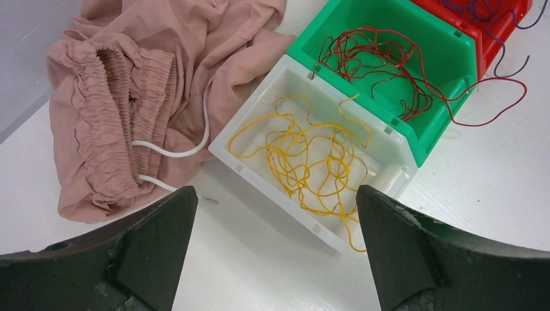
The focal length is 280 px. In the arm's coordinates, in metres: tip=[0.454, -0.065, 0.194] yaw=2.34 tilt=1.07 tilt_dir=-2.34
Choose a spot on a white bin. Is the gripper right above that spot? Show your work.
White bin: at (250, 103)
Going straight down, the gripper lands at: (285, 198)
Offset right in the picture ≈ -0.032 m
Offset up in the picture ≈ 0.091 m
Picture right, in the arm's axes = (cos(yaw), sin(yaw)) = (cos(2.34), sin(2.34)) = (-0.696, 0.718)
Picture up, in the arm's axes = (-sin(yaw), cos(yaw)) = (-0.718, -0.696)
Move = offset right × picture right + offset up × picture up = -0.032 × (-0.696, 0.718) + 0.091 × (-0.718, -0.696) = (-0.043, -0.086) m
New position = tip + move = (0.454, -0.065) + (-0.043, -0.086) = (0.411, -0.151) m
Length of the move = √((-0.043)² + (-0.086)²) = 0.096 m
Lined up (within 0.02 m)? 0.096 ≥ 0.02, so no
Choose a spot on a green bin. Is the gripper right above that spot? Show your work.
Green bin: at (447, 71)
Going straight down, the gripper lands at: (285, 198)
Offset right in the picture ≈ 0.179 m
Offset up in the picture ≈ 0.137 m
Picture right, in the arm's axes = (cos(yaw), sin(yaw)) = (cos(2.34), sin(2.34)) = (-0.696, 0.718)
Picture up, in the arm's axes = (-sin(yaw), cos(yaw)) = (-0.718, -0.696)
Move = offset right × picture right + offset up × picture up = 0.179 × (-0.696, 0.718) + 0.137 × (-0.718, -0.696) = (-0.223, 0.033) m
New position = tip + move = (0.454, -0.065) + (-0.223, 0.033) = (0.231, -0.032) m
Length of the move = √((-0.223)² + 0.033²) = 0.225 m
Lined up (within 0.02 m)? 0.225 ≥ 0.02, so no
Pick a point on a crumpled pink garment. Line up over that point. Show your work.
Crumpled pink garment: at (130, 84)
Going straight down, the gripper lands at: (285, 198)
Offset right in the picture ≈ -0.164 m
Offset up in the picture ≈ 0.123 m
Picture right, in the arm's axes = (cos(yaw), sin(yaw)) = (cos(2.34), sin(2.34)) = (-0.696, 0.718)
Picture up, in the arm's axes = (-sin(yaw), cos(yaw)) = (-0.718, -0.696)
Move = offset right × picture right + offset up × picture up = -0.164 × (-0.696, 0.718) + 0.123 × (-0.718, -0.696) = (0.026, -0.203) m
New position = tip + move = (0.454, -0.065) + (0.026, -0.203) = (0.480, -0.268) m
Length of the move = √(0.026² + (-0.203)²) = 0.205 m
Already lined up (within 0.02 m)? 0.205 ≥ 0.02, so no
